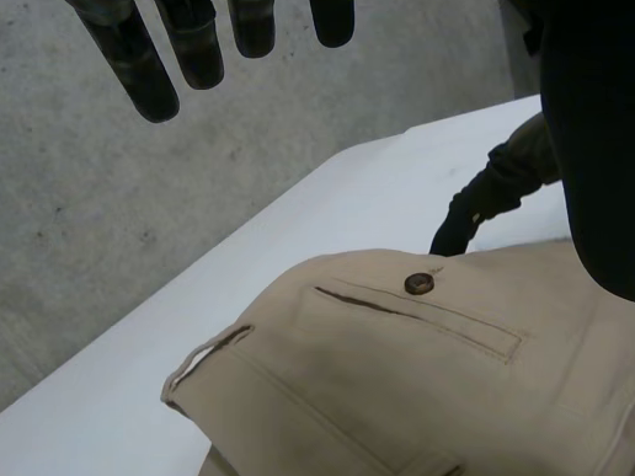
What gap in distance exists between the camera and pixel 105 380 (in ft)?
1.710

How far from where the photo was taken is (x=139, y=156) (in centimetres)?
72.0

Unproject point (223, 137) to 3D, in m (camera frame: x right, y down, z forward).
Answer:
(-0.156, -0.169, 0.816)

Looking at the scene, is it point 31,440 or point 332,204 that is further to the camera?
point 332,204

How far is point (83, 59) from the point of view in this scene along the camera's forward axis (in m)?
0.674

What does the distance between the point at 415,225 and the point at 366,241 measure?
5.6 cm

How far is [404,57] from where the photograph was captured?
1.164m

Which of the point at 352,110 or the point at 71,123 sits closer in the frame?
the point at 71,123

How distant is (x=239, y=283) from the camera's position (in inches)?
22.80

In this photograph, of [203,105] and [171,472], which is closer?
[171,472]

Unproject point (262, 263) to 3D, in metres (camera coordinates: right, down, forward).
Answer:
(-0.067, 0.032, 0.602)

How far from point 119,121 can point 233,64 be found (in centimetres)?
23.0

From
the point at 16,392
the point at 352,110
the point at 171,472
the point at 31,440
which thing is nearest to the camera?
the point at 171,472

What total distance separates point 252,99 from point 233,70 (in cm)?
5.7

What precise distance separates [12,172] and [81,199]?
0.083 meters

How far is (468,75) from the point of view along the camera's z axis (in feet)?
4.485

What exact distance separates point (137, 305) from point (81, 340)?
8.2 cm

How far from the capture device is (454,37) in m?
1.327

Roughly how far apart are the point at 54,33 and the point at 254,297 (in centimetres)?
45.4

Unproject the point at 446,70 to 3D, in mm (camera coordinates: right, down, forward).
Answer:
(350, -456, 1286)

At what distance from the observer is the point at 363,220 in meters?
0.565

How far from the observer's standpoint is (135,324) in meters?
0.635

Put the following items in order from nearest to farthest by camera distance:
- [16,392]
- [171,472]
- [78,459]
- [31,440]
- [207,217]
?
[171,472] → [78,459] → [31,440] → [16,392] → [207,217]
